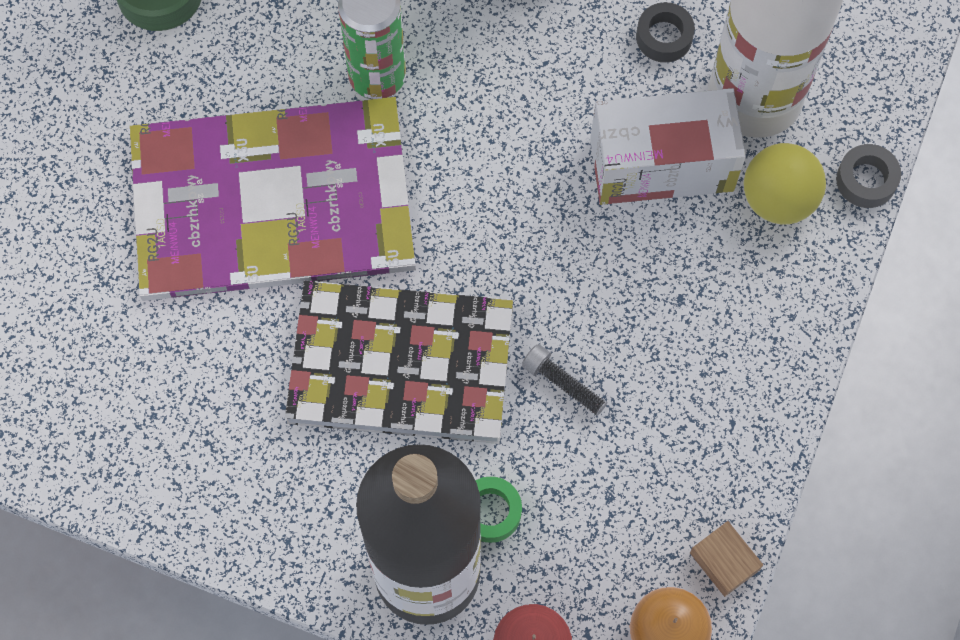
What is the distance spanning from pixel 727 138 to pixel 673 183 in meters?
0.065

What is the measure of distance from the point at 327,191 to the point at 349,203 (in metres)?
0.023

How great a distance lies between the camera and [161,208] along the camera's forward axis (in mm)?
1566

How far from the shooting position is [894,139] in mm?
1603

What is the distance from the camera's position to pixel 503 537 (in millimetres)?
1469

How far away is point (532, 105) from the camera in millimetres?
1615

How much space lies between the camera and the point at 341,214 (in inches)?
61.56

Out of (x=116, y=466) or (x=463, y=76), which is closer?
(x=116, y=466)

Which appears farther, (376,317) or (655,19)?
(655,19)

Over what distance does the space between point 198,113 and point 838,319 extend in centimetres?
60.3

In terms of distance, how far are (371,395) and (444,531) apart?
0.987ft

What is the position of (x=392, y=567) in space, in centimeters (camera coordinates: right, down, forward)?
(-6.2, 17.6, 126.2)

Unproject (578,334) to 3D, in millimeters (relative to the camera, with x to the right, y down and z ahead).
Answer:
(86, 13, 1540)

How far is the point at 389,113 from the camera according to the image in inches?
62.88

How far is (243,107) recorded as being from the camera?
1.614 m

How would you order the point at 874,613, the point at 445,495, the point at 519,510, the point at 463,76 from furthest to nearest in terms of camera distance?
the point at 874,613, the point at 463,76, the point at 519,510, the point at 445,495

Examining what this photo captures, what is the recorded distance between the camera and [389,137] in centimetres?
158.9
